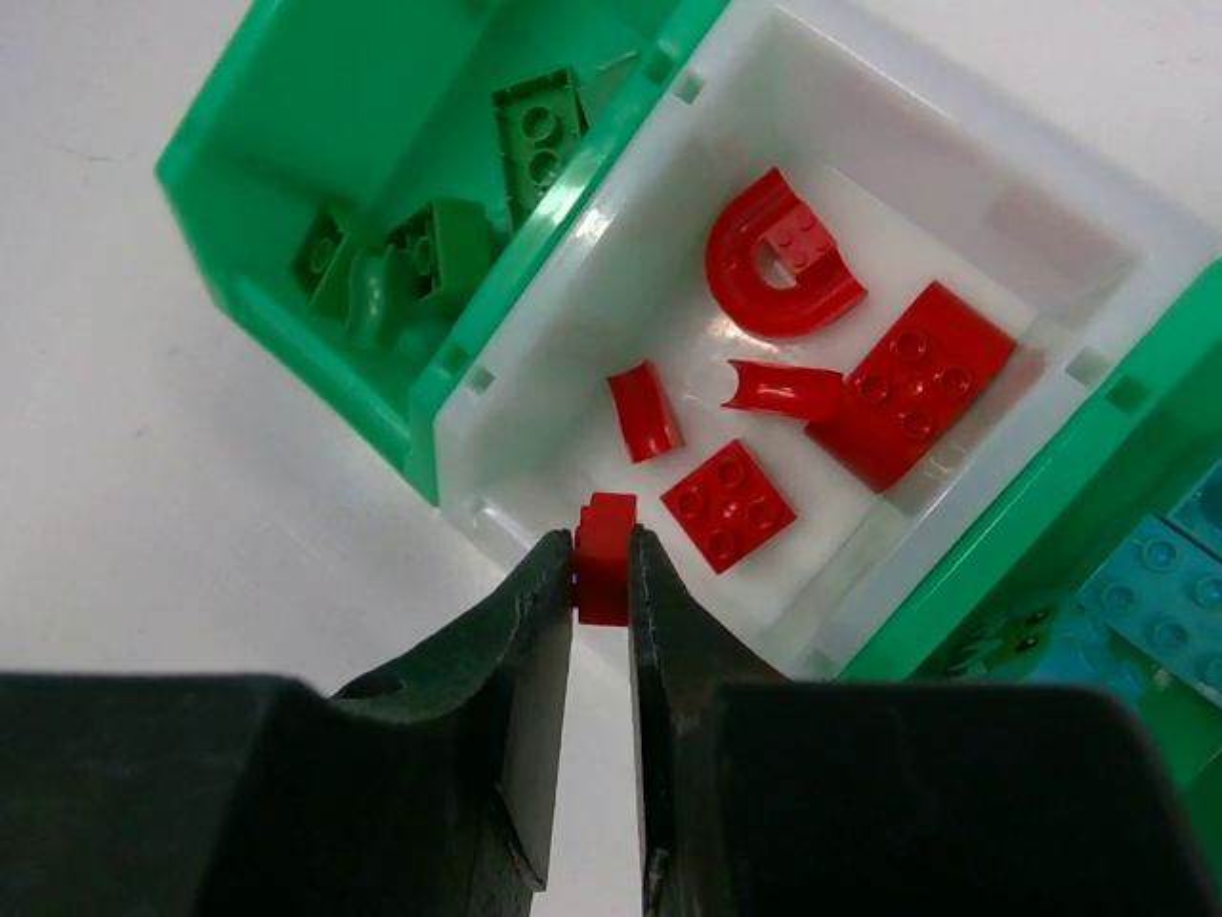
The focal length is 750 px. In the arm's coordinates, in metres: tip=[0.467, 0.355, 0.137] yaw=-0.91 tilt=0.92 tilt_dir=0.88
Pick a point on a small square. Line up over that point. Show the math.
Small square: at (730, 505)
Where the gripper would land: (599, 547)
Gap right in the picture ≈ 0.012 m
Gap up in the picture ≈ 0.004 m
Picture right, in the arm's axes = (cos(yaw), sin(yaw)) = (cos(-0.91), sin(-0.91)) = (0.614, -0.790)
Picture up, in the arm's axes = (-sin(yaw), cos(yaw)) = (0.790, 0.614)
Move = gap right × picture right + gap up × picture up = 0.012 × (0.614, -0.790) + 0.004 × (0.790, 0.614) = (0.011, -0.007) m
Target = tip + move = (0.467, 0.355) + (0.011, -0.007) = (0.478, 0.348) m
Distance to move = √(0.011² + (-0.007)²) = 0.013 m
Lined up before moving (within 0.02 m)? 0.013 < 0.02, so yes
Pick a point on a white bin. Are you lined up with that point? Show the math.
White bin: at (993, 182)
Where the gripper would land: (599, 547)
Gap right in the picture ≈ 0.081 m
Gap up in the picture ≈ 0.084 m
Picture right, in the arm's axes = (cos(yaw), sin(yaw)) = (cos(-0.91), sin(-0.91)) = (0.614, -0.790)
Picture up, in the arm's axes = (-sin(yaw), cos(yaw)) = (0.790, 0.614)
Move = gap right × picture right + gap up × picture up = 0.081 × (0.614, -0.790) + 0.084 × (0.790, 0.614) = (0.116, -0.012) m
Target = tip + move = (0.467, 0.355) + (0.116, -0.012) = (0.583, 0.343) m
Distance to move = √(0.116² + (-0.012)²) = 0.117 m
Lined up (within 0.02 m)? 0.117 ≥ 0.02, so no
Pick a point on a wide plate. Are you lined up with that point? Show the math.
Wide plate: at (913, 383)
Where the gripper would land: (599, 547)
Gap right in the picture ≈ 0.067 m
Gap up in the picture ≈ 0.042 m
Picture right, in the arm's axes = (cos(yaw), sin(yaw)) = (cos(-0.91), sin(-0.91)) = (0.614, -0.790)
Picture up, in the arm's axes = (-sin(yaw), cos(yaw)) = (0.790, 0.614)
Move = gap right × picture right + gap up × picture up = 0.067 × (0.614, -0.790) + 0.042 × (0.790, 0.614) = (0.074, -0.027) m
Target = tip + move = (0.467, 0.355) + (0.074, -0.027) = (0.541, 0.328) m
Distance to move = √(0.074² + (-0.027)²) = 0.079 m
Lined up (within 0.02 m)? 0.079 ≥ 0.02, so no
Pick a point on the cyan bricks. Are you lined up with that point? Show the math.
Cyan bricks: at (1165, 574)
Where the gripper would land: (599, 547)
Gap right in the picture ≈ 0.132 m
Gap up in the picture ≈ -0.013 m
Picture right, in the arm's axes = (cos(yaw), sin(yaw)) = (cos(-0.91), sin(-0.91)) = (0.614, -0.790)
Picture up, in the arm's axes = (-sin(yaw), cos(yaw)) = (0.790, 0.614)
Move = gap right × picture right + gap up × picture up = 0.132 × (0.614, -0.790) + (-0.013) × (0.790, 0.614) = (0.071, -0.112) m
Target = tip + move = (0.467, 0.355) + (0.071, -0.112) = (0.538, 0.243) m
Distance to move = √(0.071² + (-0.112)²) = 0.133 m
Lined up (within 0.02 m)? 0.133 ≥ 0.02, so no
